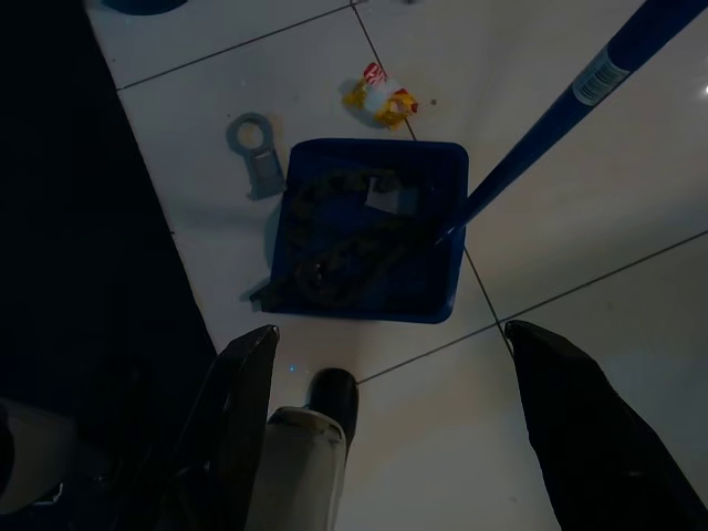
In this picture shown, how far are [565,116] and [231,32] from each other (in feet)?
2.161

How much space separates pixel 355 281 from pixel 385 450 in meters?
0.252

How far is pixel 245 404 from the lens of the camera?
0.085m

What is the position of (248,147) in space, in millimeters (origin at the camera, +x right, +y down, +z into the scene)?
(-167, -183, 715)

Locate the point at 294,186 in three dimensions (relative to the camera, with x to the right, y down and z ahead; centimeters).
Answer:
(-9.0, -11.7, 69.6)

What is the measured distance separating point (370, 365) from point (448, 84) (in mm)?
474

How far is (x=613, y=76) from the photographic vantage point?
0.718 ft

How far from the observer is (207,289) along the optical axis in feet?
2.252

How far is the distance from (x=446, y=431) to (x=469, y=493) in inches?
3.65

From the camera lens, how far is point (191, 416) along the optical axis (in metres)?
0.075

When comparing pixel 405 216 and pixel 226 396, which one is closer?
pixel 226 396

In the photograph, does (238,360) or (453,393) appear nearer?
(238,360)

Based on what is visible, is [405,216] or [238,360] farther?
[405,216]

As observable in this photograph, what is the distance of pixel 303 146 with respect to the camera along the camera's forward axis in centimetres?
70.3

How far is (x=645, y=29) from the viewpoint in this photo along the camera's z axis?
0.189 metres

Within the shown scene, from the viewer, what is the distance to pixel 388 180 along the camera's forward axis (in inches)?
27.00

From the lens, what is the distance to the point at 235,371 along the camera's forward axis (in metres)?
0.084

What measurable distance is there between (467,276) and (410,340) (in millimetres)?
134

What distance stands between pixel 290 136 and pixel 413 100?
0.664 feet

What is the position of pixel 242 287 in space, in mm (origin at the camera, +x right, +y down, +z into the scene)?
(-169, 39, 687)

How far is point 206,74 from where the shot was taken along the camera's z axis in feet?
2.413
